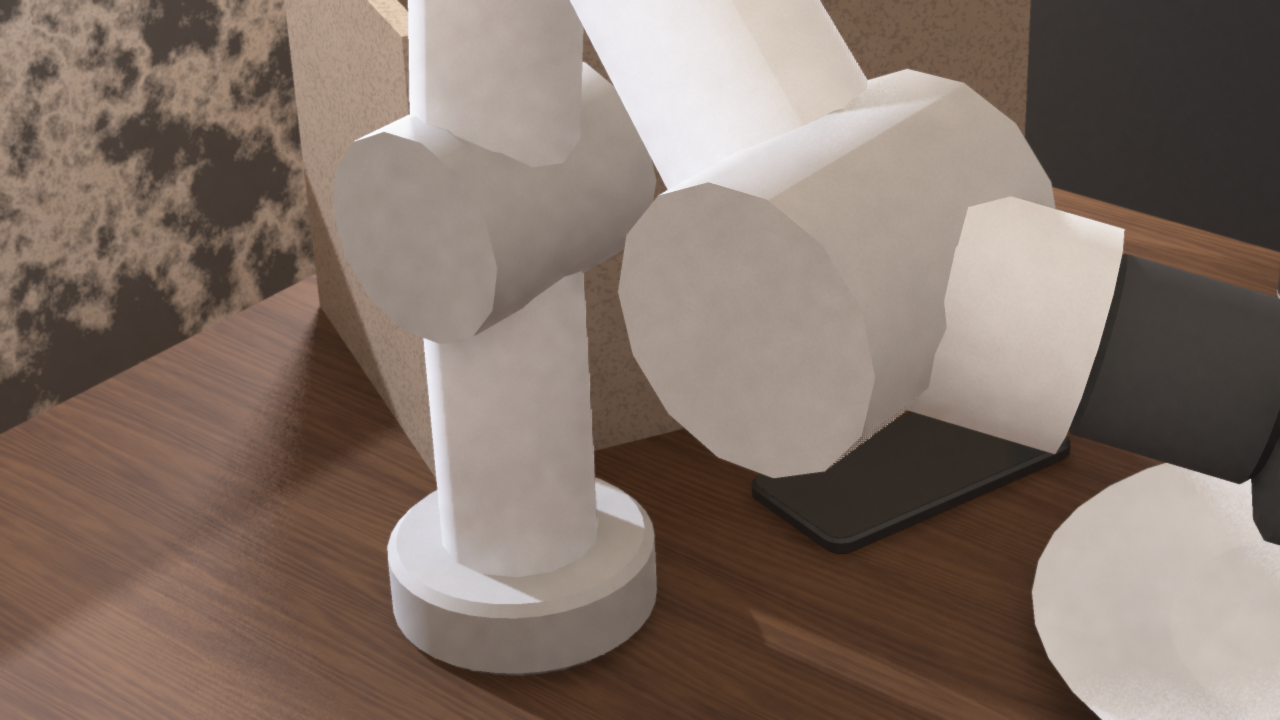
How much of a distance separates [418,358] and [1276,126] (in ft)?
2.44

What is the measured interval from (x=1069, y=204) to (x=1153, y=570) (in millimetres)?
370

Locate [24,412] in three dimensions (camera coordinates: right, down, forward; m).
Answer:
(-0.351, 0.030, 1.384)

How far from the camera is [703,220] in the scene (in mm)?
633

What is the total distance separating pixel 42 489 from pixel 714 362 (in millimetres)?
557

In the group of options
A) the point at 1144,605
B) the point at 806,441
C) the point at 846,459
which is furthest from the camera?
the point at 846,459

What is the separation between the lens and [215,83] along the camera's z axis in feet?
4.67

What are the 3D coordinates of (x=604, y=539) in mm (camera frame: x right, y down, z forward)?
(-15, 74, 1002)

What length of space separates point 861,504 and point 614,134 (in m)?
0.23

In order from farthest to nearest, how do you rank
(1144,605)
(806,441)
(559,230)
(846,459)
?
(846,459) > (1144,605) > (559,230) > (806,441)

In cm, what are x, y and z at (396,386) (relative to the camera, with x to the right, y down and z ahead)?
(-11.5, 1.3, 114.8)

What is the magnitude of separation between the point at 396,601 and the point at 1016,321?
43.0cm

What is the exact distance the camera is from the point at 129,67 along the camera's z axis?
1.37 metres

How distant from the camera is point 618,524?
3.320 feet

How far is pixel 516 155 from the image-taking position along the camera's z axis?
89.0 centimetres

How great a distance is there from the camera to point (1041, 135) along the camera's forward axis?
173.3cm

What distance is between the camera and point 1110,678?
3.097 ft

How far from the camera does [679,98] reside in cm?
68.0

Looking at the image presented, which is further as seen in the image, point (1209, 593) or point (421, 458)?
point (421, 458)

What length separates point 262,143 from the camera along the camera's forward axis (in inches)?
57.74

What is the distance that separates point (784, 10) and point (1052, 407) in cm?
13.7

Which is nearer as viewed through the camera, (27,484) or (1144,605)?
(1144,605)
